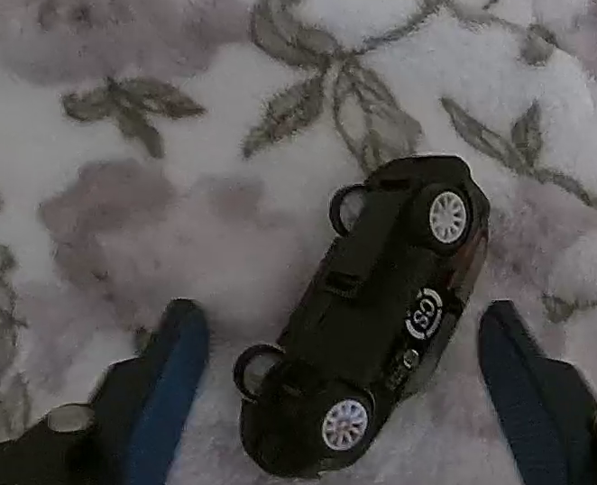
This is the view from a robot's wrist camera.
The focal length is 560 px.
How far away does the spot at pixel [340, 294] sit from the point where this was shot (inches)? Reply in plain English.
In this image, the depth of the spot at pixel [340, 294] is roughly 4.4 inches.

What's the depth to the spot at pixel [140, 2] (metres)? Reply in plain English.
The spot at pixel [140, 2] sits 0.129 metres from the camera.

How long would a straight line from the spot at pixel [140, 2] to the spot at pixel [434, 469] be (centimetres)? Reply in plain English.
Measured in 3D, the distance from the spot at pixel [140, 2] to the spot at pixel [434, 469] is 13.7 centimetres.

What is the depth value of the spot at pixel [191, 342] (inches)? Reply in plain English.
The spot at pixel [191, 342] sits 4.2 inches from the camera.

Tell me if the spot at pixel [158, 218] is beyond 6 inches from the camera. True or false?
false

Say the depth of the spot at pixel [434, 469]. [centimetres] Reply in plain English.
The spot at pixel [434, 469] lies at roughly 12.4 centimetres from the camera.

